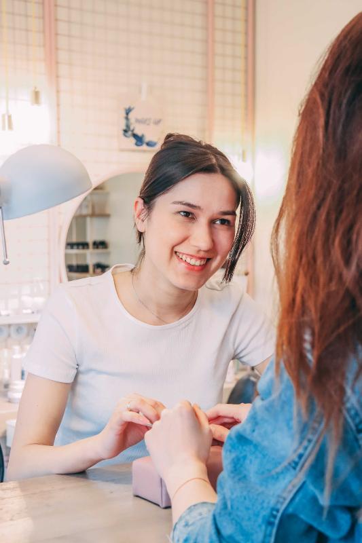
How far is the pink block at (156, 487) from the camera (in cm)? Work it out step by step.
Edges: (132, 487), (222, 468)
Real size ~ 14.2 cm
Apparent size = sqrt((222 - 132)**2 + (487 - 468)**2) = 92 px
Focal length ~ 610 px
Depth = focal length * real size / apparent size = 610 * 14.2 / 92 = 94.2 cm
